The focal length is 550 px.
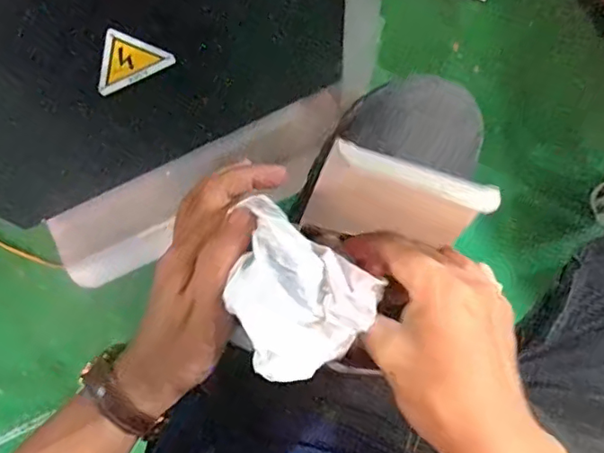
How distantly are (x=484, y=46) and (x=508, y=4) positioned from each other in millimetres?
101

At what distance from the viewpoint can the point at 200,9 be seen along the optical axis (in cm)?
79.6

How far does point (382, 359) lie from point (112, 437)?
16.6 centimetres

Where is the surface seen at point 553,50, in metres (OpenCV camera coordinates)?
(0.588, -0.411, 1.292)

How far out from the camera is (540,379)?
464mm

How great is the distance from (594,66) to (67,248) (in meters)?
1.192

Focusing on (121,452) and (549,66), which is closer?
(121,452)

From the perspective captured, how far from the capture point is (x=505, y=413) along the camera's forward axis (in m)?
0.287

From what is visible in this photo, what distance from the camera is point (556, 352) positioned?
483 mm

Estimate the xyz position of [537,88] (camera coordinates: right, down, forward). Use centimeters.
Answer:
(56.2, -33.0, 132.2)

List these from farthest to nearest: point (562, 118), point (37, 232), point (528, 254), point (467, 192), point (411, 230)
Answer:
1. point (562, 118)
2. point (528, 254)
3. point (37, 232)
4. point (411, 230)
5. point (467, 192)

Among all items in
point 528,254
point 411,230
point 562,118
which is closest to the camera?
point 411,230

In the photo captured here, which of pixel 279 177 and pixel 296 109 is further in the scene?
pixel 296 109

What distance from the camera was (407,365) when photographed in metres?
0.309

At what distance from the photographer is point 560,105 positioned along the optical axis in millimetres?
1302

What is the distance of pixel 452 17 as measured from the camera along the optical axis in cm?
131.9

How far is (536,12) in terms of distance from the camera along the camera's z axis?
4.196 ft

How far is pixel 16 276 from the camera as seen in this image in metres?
1.252

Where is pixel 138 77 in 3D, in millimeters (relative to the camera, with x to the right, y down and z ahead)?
(-203, -185, 686)

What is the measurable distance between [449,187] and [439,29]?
113.9 centimetres

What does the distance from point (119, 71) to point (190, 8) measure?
0.187 m

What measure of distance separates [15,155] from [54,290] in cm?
43.3
